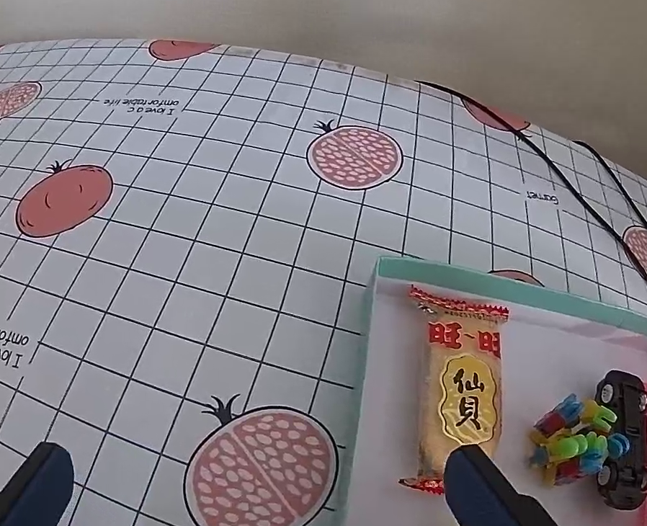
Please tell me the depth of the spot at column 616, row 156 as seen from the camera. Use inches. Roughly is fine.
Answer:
Roughly 17 in from the viewpoint.
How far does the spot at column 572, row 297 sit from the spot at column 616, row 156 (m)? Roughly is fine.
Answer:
Roughly 0.33 m in a straight line.
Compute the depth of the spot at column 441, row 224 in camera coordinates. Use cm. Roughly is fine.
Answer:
Maybe 28 cm.
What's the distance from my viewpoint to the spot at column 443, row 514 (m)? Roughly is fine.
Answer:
Looks like 0.17 m.
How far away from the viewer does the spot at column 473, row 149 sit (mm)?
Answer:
Around 326 mm.
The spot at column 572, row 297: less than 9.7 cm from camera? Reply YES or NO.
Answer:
NO
